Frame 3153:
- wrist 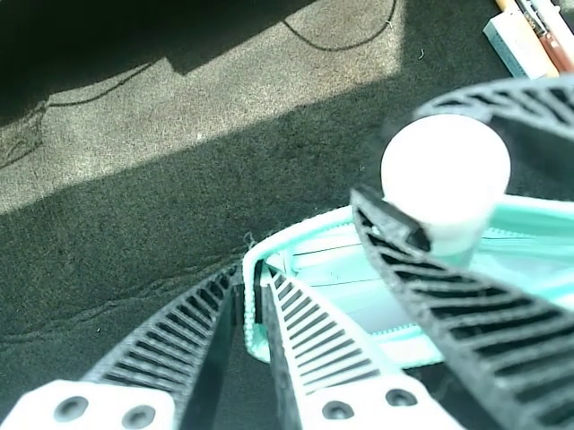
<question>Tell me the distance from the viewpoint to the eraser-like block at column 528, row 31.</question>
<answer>25.9 cm</answer>
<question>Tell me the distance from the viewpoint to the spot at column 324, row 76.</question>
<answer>26.9 cm</answer>
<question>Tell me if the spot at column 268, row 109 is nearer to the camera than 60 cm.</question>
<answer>Yes</answer>
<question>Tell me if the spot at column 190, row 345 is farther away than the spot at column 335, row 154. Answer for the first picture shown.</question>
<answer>No</answer>
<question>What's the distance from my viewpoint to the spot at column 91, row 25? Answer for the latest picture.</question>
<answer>27.6 cm</answer>
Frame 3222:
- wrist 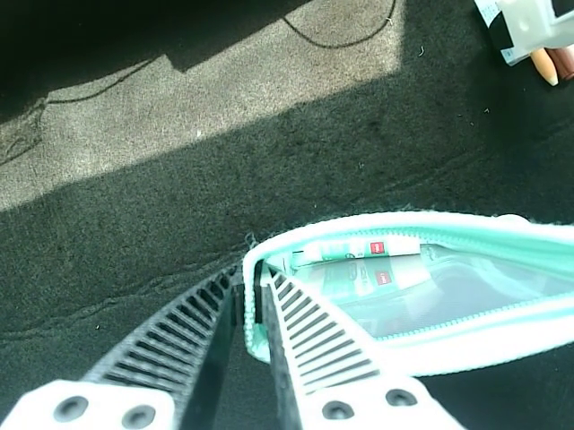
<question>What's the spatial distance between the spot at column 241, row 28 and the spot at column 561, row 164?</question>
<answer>22.7 cm</answer>
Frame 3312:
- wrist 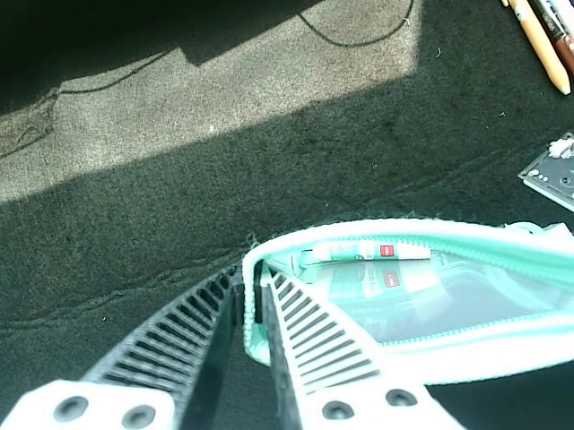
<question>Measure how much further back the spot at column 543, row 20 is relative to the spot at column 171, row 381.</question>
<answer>17.3 cm</answer>
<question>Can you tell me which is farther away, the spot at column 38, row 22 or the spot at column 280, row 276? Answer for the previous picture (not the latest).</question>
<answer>The spot at column 38, row 22</answer>
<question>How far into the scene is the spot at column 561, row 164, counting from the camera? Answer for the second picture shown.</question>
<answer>26.8 cm</answer>
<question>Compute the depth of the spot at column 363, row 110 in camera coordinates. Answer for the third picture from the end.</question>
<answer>27.0 cm</answer>
